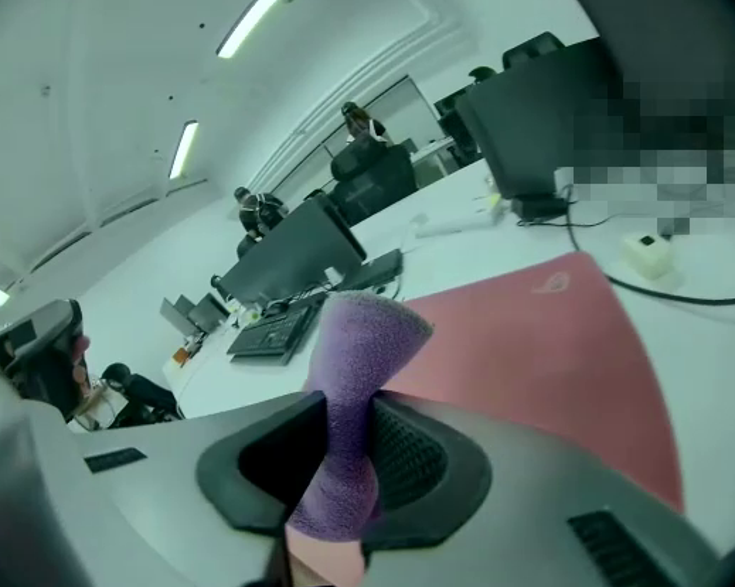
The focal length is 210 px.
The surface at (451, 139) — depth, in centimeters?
205
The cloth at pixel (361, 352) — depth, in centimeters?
10
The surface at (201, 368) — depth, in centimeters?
88
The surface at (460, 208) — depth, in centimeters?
50
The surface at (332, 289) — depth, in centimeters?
62
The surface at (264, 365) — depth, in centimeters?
52
